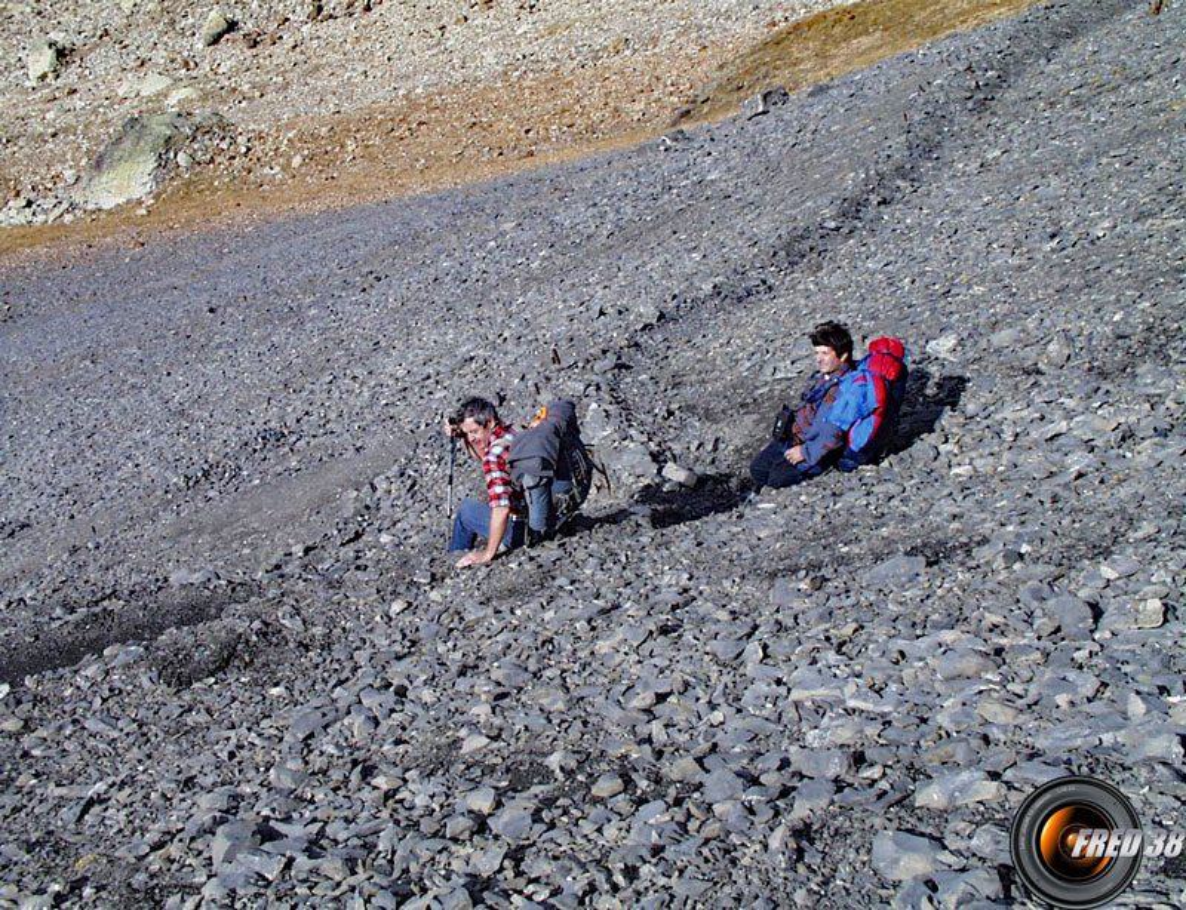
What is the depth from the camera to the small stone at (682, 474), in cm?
960.2
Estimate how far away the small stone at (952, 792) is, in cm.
460.2
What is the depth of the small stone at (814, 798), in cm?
475.0
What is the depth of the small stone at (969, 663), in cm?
553.5
